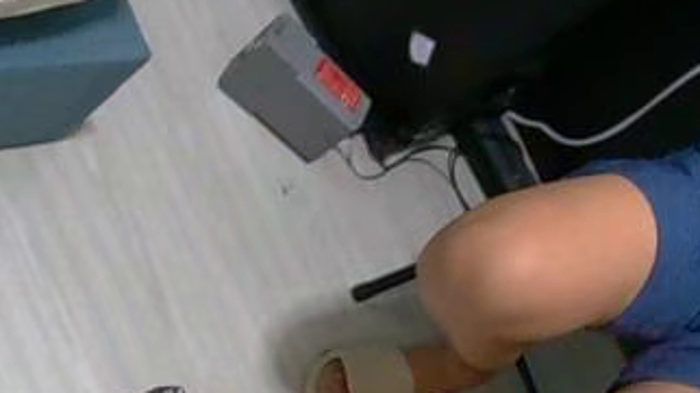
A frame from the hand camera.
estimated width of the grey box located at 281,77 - 16.8 cm
